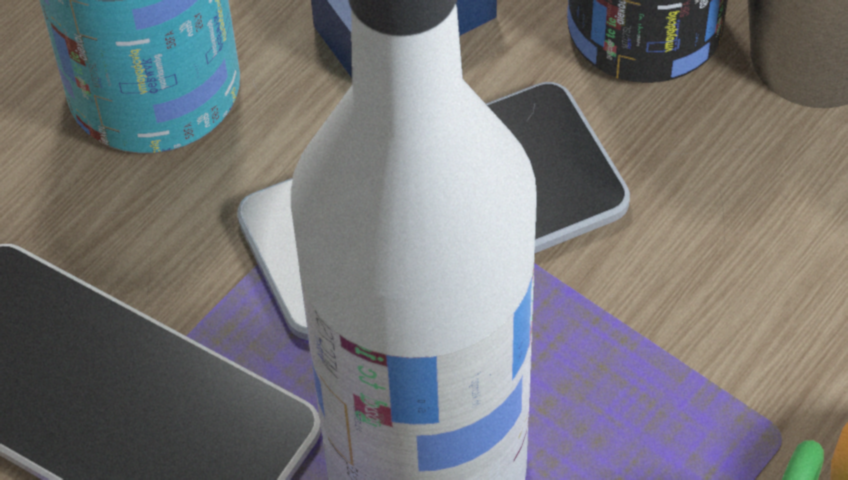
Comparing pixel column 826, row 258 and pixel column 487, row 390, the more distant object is pixel column 826, row 258.
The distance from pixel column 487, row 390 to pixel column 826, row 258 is 22 cm.
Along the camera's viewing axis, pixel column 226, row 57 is 89 cm out.
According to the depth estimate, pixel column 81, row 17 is 83 cm from the camera.
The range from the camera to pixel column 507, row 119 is 90 cm.
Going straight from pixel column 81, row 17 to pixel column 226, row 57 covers 8 cm.
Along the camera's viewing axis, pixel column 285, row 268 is 87 cm out.
